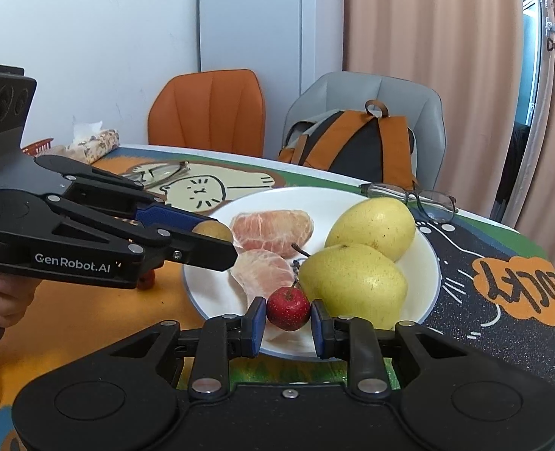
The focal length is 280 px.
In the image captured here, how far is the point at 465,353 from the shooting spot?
0.201 ft

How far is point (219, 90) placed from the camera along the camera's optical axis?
1003 mm

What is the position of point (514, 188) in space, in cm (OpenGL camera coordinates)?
(124.8, 21.1, -109.2)

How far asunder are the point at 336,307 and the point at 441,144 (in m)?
0.606

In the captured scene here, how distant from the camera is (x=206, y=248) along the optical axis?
15.3cm

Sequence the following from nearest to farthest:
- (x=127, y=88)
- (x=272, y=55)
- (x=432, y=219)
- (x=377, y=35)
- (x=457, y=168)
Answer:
(x=432, y=219)
(x=127, y=88)
(x=272, y=55)
(x=377, y=35)
(x=457, y=168)

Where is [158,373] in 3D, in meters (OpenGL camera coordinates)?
(-0.031, -0.037, -0.061)

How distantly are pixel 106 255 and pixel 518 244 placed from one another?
0.430 m

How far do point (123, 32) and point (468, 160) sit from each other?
1602mm

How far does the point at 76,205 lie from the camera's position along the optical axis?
111 millimetres

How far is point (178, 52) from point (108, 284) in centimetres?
122.4

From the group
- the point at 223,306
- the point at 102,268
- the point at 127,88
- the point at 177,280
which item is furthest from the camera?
the point at 127,88

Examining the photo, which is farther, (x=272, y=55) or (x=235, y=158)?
(x=272, y=55)

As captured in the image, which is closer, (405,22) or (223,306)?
(223,306)

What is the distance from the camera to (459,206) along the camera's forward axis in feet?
4.156

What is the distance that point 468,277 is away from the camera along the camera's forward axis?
234 millimetres

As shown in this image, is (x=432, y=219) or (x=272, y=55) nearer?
(x=432, y=219)

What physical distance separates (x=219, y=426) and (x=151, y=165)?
0.533 metres

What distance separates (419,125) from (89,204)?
28.06 inches

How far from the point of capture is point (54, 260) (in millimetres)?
83

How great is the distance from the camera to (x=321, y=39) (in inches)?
35.86

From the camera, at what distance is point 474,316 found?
0.193 meters

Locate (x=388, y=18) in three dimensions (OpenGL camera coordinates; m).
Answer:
(0.516, 1.007, -1.010)
